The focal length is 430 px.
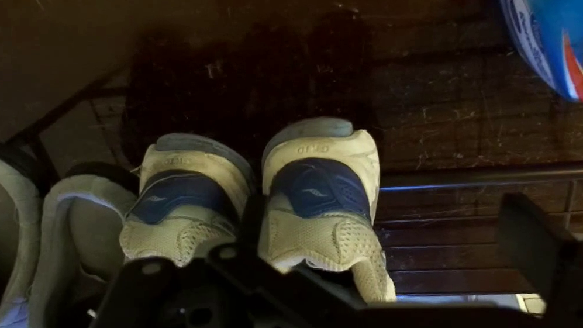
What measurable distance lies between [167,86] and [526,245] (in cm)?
42.4

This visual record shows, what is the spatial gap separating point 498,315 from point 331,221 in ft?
0.49

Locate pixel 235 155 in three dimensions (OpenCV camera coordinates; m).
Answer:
(-0.042, -0.006, 0.326)

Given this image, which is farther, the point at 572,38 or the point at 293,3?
the point at 293,3

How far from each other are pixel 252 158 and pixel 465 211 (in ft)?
0.88

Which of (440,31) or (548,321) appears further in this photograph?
(440,31)

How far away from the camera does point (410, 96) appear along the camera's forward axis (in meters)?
0.45

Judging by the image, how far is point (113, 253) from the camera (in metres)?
0.37

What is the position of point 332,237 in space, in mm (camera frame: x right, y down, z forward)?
(22, 40, 233)

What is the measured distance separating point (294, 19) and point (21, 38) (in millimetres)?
303

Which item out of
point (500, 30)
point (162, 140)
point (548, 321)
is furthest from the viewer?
point (500, 30)

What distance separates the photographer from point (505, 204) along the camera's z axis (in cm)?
15.4

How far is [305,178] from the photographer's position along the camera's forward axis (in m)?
0.26

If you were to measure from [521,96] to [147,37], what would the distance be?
0.39 meters

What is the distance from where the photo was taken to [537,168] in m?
0.32

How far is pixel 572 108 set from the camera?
0.43 m

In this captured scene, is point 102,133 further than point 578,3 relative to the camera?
Yes

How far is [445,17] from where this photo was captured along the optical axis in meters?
0.40

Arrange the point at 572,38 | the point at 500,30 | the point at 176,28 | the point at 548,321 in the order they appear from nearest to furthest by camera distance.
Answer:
the point at 548,321
the point at 572,38
the point at 500,30
the point at 176,28

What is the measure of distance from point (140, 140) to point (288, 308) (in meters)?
0.49

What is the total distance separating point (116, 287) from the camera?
3.98 inches

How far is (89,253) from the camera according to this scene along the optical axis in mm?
379

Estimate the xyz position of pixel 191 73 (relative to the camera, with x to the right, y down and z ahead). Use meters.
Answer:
(-0.110, -0.099, 0.473)
